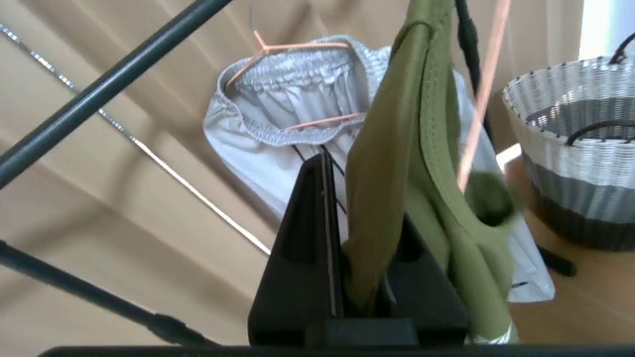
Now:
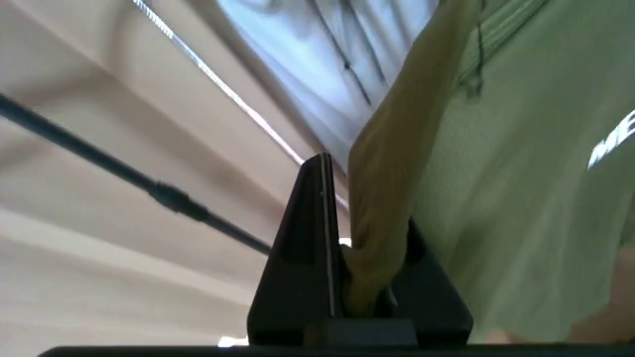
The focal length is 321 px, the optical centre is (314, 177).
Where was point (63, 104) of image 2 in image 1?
[68, 242]
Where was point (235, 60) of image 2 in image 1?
[227, 189]
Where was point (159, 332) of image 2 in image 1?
out of view
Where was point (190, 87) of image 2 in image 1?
[186, 214]
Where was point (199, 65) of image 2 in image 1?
[195, 196]
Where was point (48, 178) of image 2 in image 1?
[37, 312]
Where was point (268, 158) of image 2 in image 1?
[256, 269]
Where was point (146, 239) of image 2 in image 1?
out of view
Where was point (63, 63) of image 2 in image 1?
[73, 205]
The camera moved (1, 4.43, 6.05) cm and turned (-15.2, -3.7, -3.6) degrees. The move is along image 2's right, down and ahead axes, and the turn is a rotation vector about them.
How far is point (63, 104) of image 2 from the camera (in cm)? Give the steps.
Same point in image 1: (68, 242)
Lens distortion: small
With the camera's turn undone = (68, 242) rotated by (15.2, 3.7, 3.6) degrees = (101, 141)
Shift in x = 101 - 63 = 38 px
Pixels from centre = 101 - 314 = -213 px
Depth = (focal length * move right - pixels from centre * move ahead) / shift = (321 * 1 - (-213) * 6.05) / 38 = (321 - (-1288.65)) / 38 = 1609.65 / 38 = 42.4 cm
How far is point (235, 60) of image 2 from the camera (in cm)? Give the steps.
Same point in image 1: (227, 189)
Lens distortion: small
With the camera's turn undone = (227, 189) rotated by (15.2, 3.7, 3.6) degrees = (249, 98)
Shift in y = 98 - 60 = 38 px
Pixels from centre = 98 - 177 = -79 px
Depth = (focal length * move down - pixels from centre * move ahead) / shift = (321 * 4.43 - (-79) * 6.05) / 38 = (1422.03 - (-477.95)) / 38 = 1899.98 / 38 = 50.0 cm
